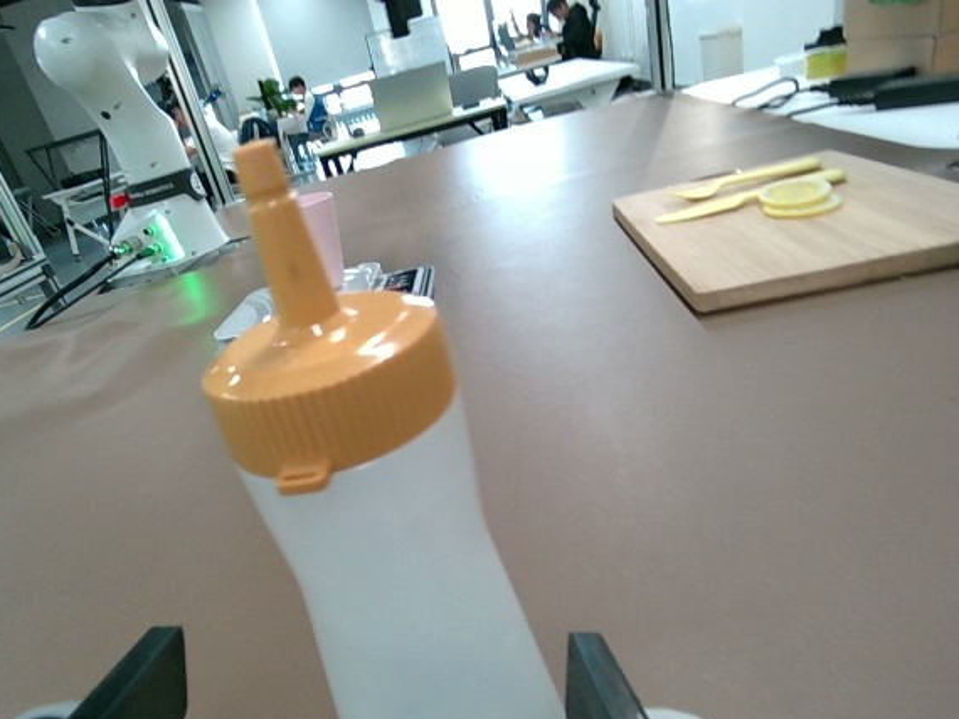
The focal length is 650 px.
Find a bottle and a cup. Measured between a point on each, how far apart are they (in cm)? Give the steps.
Bottle: at (337, 403), depth ≈ 11.8 cm
Cup: at (325, 218), depth ≈ 58.6 cm
Offset in the image plane ≈ 18.5 cm
Depth offset = 58.6 - 11.8 = 46.8 cm
Straight-line distance = sqrt(offset in the image plane^2 + depth offset^2) = sqrt(18.5^2 + 46.8^2) = 50.3 cm
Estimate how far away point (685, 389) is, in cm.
38.1
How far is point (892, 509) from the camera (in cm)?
26.3
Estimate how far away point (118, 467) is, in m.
0.483
